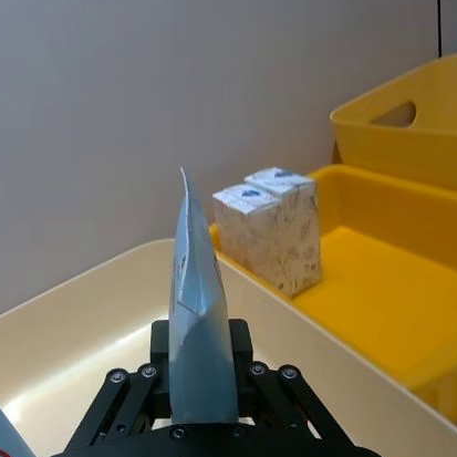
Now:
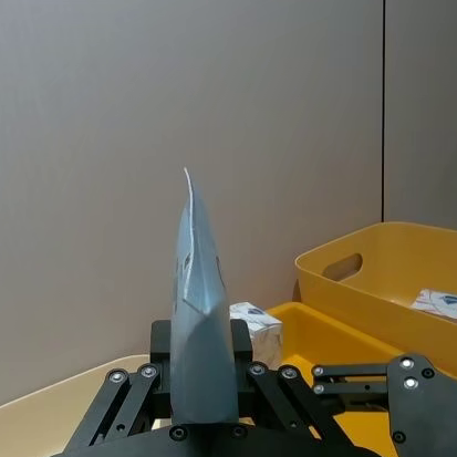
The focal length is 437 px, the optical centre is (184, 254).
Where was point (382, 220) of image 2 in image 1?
[439, 54]
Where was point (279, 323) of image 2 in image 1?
[312, 182]
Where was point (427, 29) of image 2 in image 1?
out of view
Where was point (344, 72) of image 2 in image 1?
out of view
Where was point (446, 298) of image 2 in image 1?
out of view
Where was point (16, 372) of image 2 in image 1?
[22, 271]
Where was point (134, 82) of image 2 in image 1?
out of view
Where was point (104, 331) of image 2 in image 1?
[113, 218]
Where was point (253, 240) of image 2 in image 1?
[277, 94]
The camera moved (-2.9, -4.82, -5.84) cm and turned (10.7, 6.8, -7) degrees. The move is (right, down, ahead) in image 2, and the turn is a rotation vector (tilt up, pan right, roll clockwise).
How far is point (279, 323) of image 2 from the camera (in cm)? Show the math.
Match in image 1: (312, 182)
Lens distortion: small
With the camera's turn undone = (312, 182) rotated by (-10.7, -6.8, 7) degrees = (259, 277)
Shift in y = 277 − 323 = -46 px
Pixels from centre = 277 − 254 = 23 px
Depth = (focal length × move down − pixels from centre × move ahead) ÷ shift = (437 × (-4.82) − 23 × (-5.84)) ÷ (-46) = (-2106.34 − (-134.32)) ÷ (-46) = -1972.02 ÷ (-46) = 42.9 cm
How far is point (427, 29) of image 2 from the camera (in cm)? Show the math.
Match in image 1: out of view, so can't triangulate
Estimated depth ≈ 55.9 cm
